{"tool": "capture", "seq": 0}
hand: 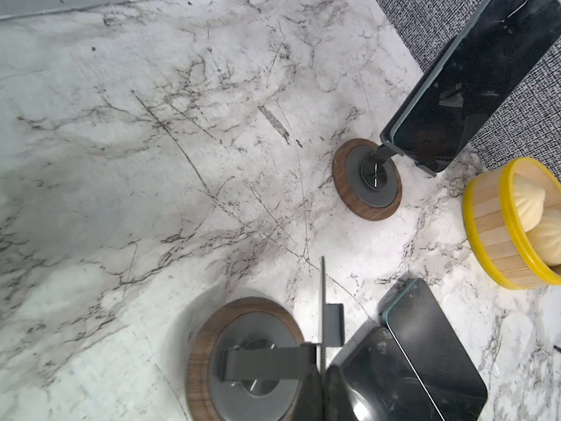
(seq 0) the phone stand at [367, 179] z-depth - 31cm
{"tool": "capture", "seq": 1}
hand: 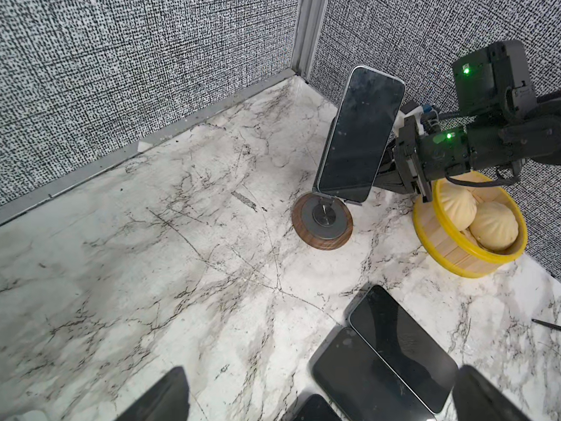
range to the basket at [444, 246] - 40cm
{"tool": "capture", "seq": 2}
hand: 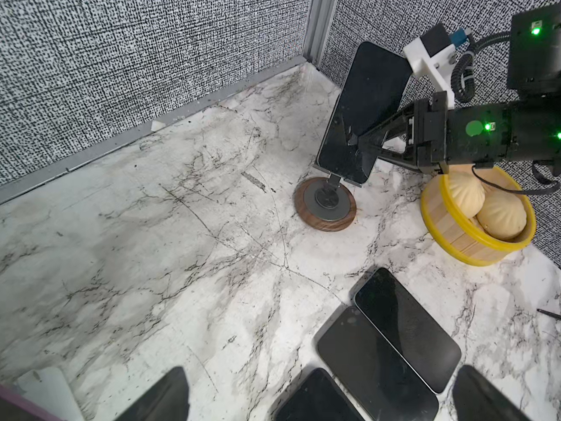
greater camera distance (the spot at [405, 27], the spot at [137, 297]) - the spot at [405, 27]
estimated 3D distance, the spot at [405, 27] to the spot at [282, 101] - 26cm
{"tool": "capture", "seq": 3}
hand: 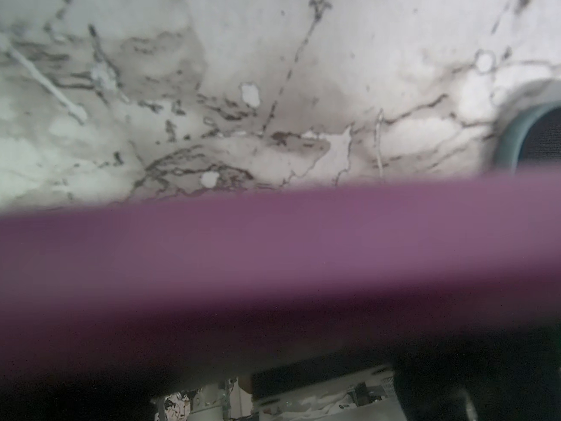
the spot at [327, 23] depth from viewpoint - 7cm
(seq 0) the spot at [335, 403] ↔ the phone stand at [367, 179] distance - 26cm
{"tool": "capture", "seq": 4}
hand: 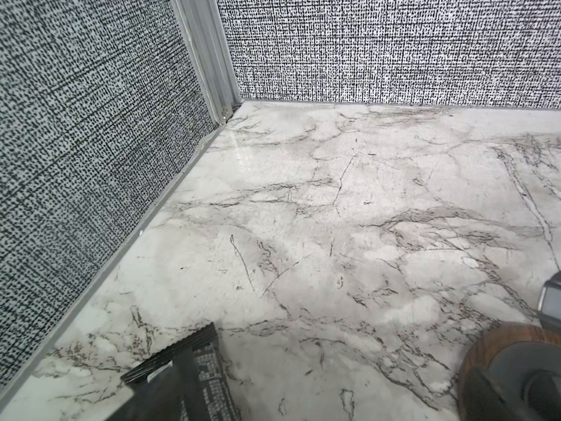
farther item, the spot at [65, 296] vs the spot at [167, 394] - the spot at [65, 296]
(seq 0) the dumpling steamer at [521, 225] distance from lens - 30cm
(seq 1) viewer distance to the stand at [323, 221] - 42cm
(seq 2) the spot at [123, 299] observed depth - 33cm
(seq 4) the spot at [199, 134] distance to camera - 48cm
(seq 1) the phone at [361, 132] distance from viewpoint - 34cm
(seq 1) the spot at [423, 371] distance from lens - 33cm
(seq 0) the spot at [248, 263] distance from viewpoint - 25cm
